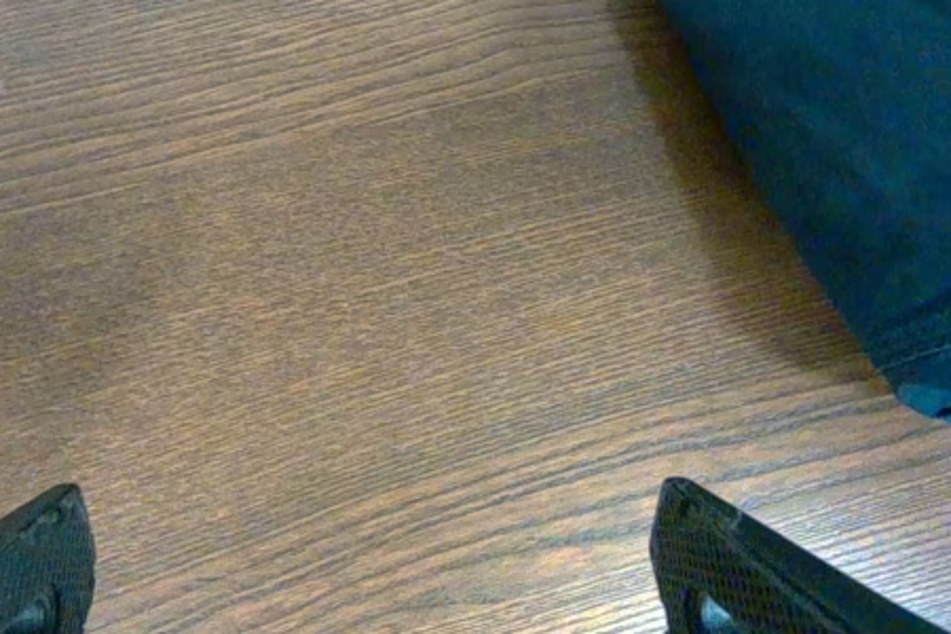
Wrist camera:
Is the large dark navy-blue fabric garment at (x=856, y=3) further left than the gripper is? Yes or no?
no
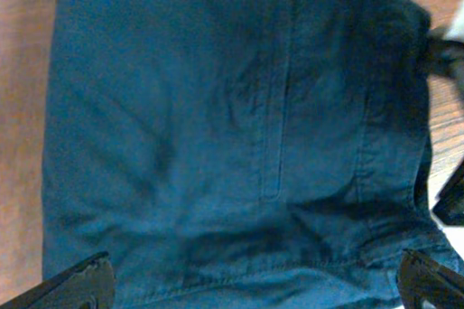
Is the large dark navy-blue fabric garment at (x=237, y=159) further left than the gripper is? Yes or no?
yes
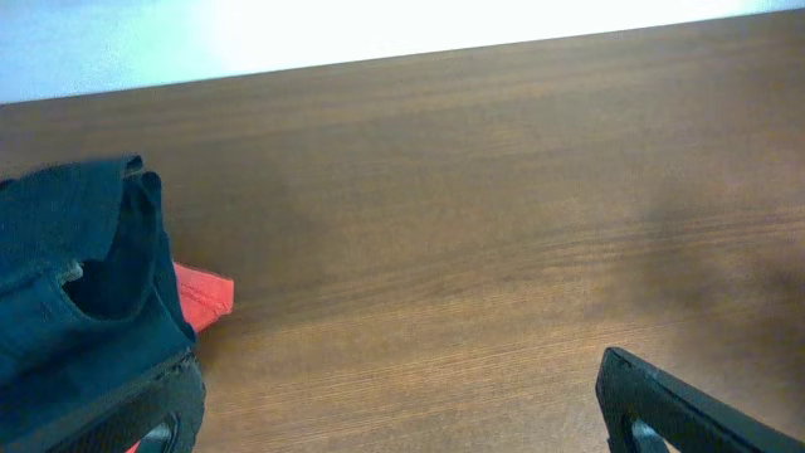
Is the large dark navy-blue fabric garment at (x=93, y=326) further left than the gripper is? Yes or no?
yes
